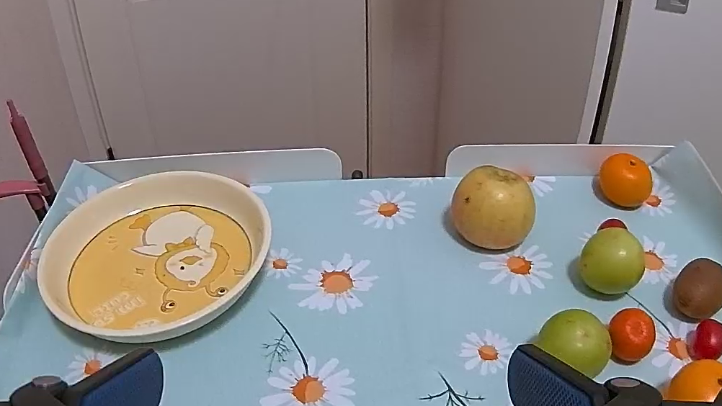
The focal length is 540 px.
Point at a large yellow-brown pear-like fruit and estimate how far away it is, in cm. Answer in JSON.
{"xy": [492, 207], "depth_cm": 42.9}
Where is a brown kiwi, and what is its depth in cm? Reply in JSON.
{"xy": [701, 289], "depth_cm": 36.6}
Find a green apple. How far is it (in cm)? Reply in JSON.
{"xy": [612, 261], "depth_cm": 38.4}
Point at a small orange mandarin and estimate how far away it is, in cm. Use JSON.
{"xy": [625, 180], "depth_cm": 48.2}
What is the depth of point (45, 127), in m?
1.24
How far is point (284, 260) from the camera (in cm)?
45.7
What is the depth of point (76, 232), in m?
0.46
